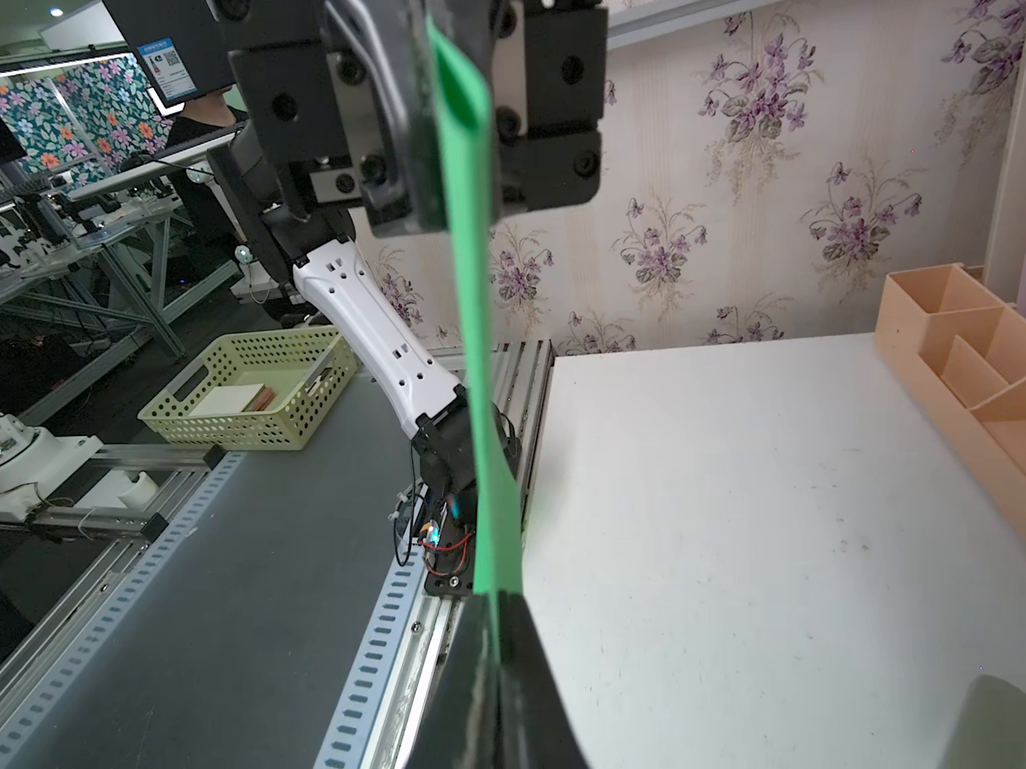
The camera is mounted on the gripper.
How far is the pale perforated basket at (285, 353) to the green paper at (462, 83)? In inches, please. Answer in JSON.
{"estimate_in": 34.4}
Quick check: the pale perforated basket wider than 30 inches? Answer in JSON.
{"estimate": false}
